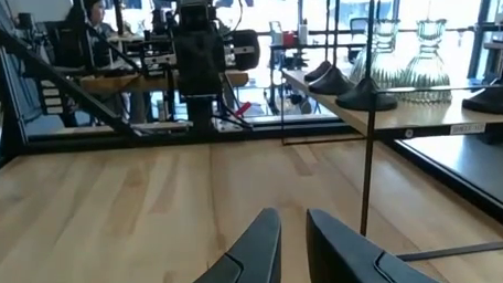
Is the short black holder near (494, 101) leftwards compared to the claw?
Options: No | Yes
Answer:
No
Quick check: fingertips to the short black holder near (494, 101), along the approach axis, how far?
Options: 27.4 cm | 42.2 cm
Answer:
27.4 cm
